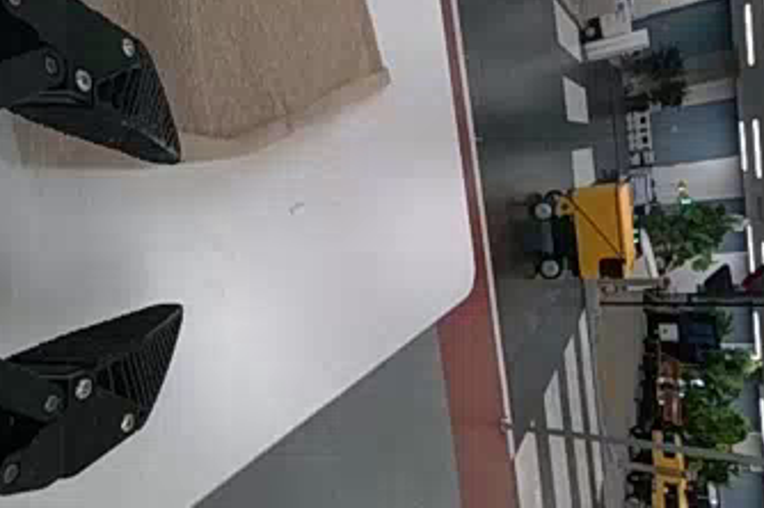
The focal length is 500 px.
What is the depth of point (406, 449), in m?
1.986
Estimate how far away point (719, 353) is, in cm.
1104.7
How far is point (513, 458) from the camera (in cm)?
340.5
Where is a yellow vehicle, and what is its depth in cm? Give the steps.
Position in the image: (591, 211)
Edges: (581, 188), (585, 277)
Apparent size = sqrt((585 - 581)**2 + (277 - 188)**2) = 89 px
Actual size ~ 72.9 cm
Distance from the camera = focal length * actual size / apparent size = 500 * 72.9 / 89 = 409.6 cm
